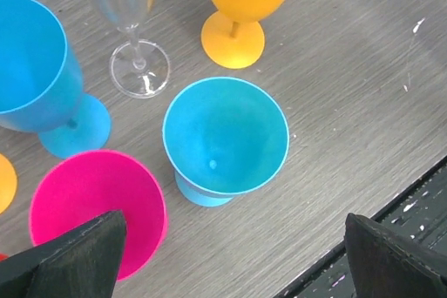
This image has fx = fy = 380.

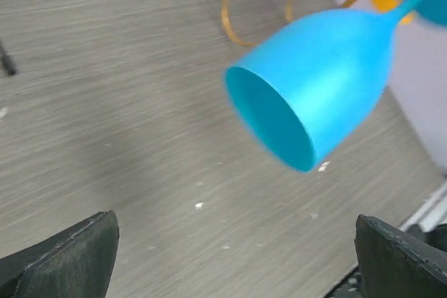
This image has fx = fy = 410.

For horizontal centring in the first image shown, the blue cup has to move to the right.
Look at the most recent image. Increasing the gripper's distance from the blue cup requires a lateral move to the left.
